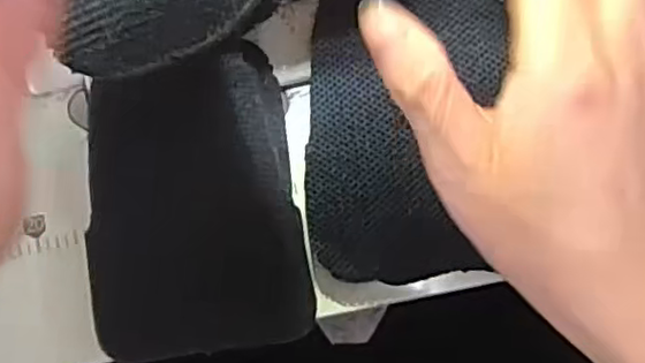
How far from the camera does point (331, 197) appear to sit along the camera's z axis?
34.4 centimetres

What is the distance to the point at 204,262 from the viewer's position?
333 millimetres

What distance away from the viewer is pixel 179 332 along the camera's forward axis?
0.327m

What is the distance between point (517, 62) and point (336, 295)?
0.168 metres

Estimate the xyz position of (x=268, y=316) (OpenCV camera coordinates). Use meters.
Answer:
(-0.025, 0.062, 0.336)

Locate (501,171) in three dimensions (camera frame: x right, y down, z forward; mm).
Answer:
(54, -3, 233)

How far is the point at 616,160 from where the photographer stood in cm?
23.0

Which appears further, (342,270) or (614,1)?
(342,270)

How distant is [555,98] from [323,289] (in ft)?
0.555

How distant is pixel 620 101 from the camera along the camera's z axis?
0.740 ft

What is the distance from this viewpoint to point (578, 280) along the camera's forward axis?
0.242 metres

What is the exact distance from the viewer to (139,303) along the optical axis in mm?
326

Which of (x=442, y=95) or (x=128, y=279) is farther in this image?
(x=128, y=279)

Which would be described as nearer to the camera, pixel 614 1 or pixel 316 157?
pixel 614 1

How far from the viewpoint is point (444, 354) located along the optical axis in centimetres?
55.6

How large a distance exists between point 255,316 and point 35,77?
16.6 centimetres

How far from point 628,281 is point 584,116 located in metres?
0.057

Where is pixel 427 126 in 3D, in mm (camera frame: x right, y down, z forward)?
(32, -17, 233)

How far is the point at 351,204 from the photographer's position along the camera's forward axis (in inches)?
13.51

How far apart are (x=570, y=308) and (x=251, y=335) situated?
144 mm

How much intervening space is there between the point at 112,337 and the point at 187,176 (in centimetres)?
8.1
